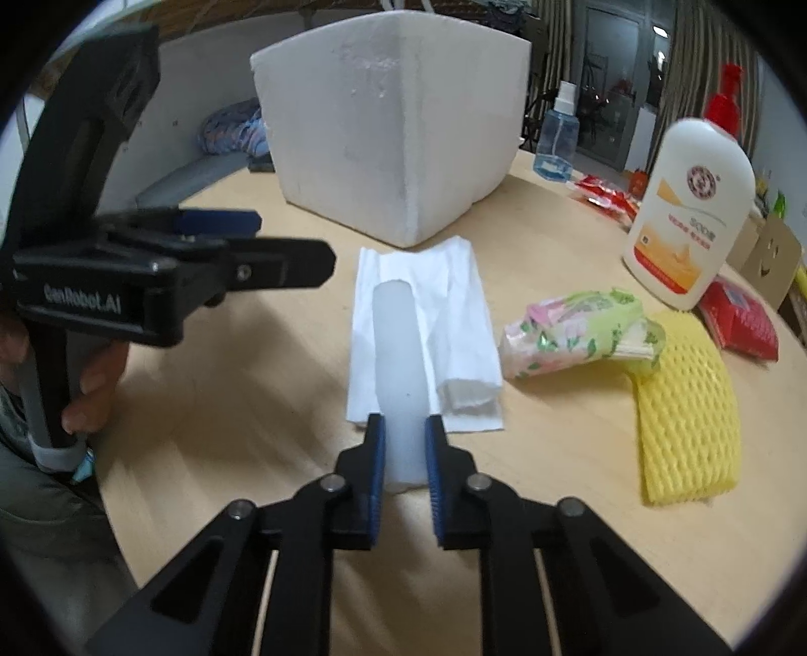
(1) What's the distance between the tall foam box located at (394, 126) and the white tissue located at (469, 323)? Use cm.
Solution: 11.4 cm.
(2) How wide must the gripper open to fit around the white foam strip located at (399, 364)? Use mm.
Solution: 24 mm.
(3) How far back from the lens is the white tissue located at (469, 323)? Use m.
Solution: 0.135 m.
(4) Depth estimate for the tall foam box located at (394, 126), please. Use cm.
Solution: 13.9 cm.
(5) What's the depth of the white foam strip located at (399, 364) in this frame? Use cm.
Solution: 14.1 cm.
